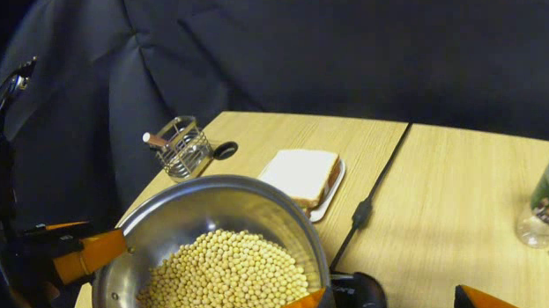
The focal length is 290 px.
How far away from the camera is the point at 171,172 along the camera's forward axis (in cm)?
53.9

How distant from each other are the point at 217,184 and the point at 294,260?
0.407 feet

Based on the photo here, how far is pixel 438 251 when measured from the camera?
275mm

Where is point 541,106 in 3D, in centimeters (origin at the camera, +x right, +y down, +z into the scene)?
(45.3, -11.4, 32.6)

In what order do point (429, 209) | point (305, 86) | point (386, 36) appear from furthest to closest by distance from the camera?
point (305, 86) > point (386, 36) > point (429, 209)

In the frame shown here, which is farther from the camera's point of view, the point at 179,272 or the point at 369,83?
the point at 369,83

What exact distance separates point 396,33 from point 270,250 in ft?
1.39

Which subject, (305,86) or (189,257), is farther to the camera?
(305,86)

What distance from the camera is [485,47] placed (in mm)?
336

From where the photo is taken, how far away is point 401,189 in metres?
0.37

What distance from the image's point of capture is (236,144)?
0.59 meters

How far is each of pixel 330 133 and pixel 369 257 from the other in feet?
0.99

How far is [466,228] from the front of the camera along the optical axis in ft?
0.93

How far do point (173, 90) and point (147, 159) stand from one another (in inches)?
9.38

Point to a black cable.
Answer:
(362, 206)

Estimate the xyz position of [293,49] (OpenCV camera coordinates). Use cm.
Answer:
(2.3, -23.7, 54.2)

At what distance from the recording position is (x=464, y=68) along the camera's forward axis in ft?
1.25

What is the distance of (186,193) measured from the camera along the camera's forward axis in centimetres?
31.9
